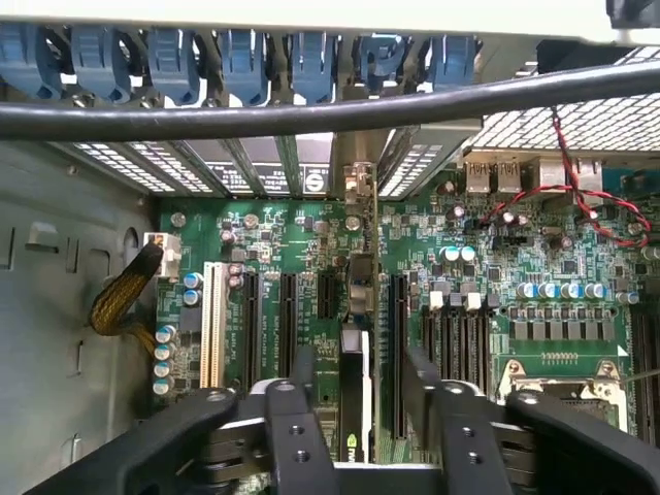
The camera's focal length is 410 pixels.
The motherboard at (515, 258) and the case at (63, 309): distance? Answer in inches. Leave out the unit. 9.0
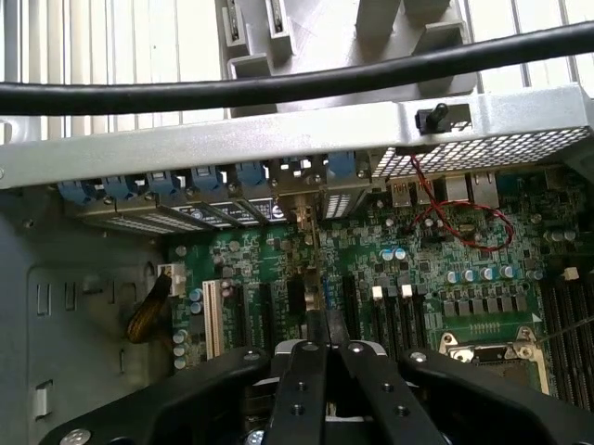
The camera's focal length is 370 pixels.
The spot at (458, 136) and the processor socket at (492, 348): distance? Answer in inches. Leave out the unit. 7.7
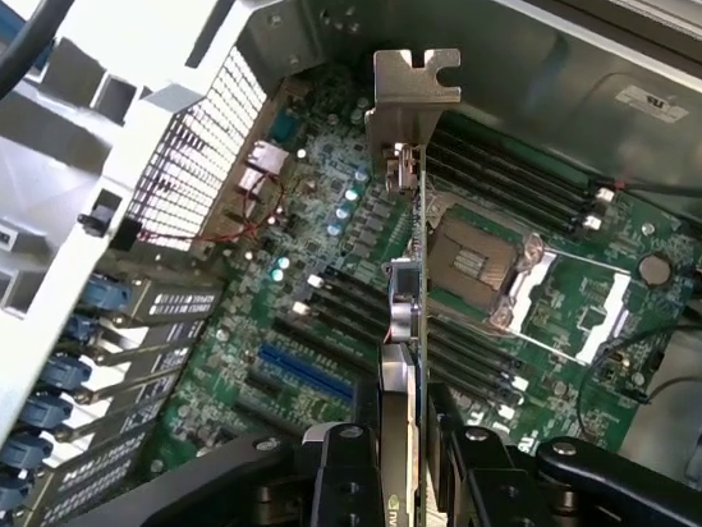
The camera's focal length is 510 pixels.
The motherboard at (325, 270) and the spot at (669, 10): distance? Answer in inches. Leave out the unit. 12.5
